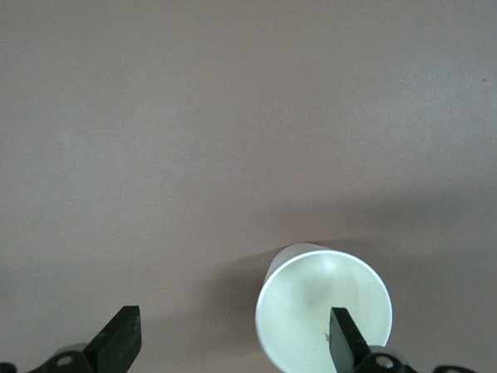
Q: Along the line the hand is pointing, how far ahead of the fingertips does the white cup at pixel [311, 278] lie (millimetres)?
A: About 96 millimetres
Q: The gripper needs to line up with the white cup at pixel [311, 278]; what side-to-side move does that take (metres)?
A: 0.055 metres to the right
